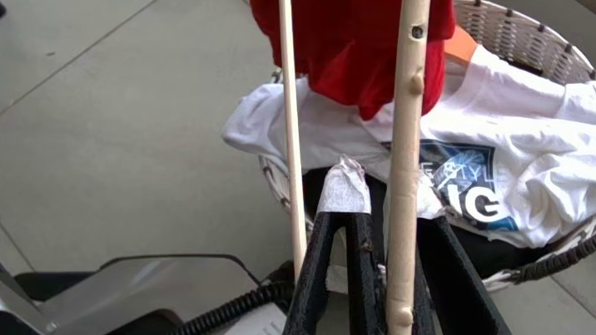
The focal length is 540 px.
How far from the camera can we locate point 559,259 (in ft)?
1.477

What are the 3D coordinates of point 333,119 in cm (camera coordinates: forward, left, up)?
(59.4, -4.0, 5.2)

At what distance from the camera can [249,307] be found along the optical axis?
1.957 feet

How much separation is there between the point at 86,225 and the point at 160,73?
1.028 ft

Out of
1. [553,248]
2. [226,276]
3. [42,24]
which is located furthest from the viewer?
[42,24]

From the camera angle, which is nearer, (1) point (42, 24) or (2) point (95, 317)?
(2) point (95, 317)

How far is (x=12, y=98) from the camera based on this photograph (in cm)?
106.5

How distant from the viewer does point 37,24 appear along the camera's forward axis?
1127mm

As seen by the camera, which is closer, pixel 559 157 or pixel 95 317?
pixel 559 157

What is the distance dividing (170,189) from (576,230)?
26.18 inches

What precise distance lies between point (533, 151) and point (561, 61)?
0.437 feet

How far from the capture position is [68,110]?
1042mm

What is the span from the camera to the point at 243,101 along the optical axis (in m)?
0.607

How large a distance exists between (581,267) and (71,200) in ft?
2.836

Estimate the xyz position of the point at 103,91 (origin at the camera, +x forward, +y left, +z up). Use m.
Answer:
(1.048, 0.362, 0.141)

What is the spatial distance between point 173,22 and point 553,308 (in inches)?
33.94

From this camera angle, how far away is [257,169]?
95.3 cm

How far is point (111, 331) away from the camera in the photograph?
24.30 inches

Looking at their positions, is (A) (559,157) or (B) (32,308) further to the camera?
(A) (559,157)

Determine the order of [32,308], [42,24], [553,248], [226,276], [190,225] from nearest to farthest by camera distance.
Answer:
[32,308], [553,248], [226,276], [190,225], [42,24]

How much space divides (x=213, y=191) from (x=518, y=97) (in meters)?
0.546

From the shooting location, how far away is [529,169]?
0.540m

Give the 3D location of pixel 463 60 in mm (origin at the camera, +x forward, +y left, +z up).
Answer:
(597, -184, 119)
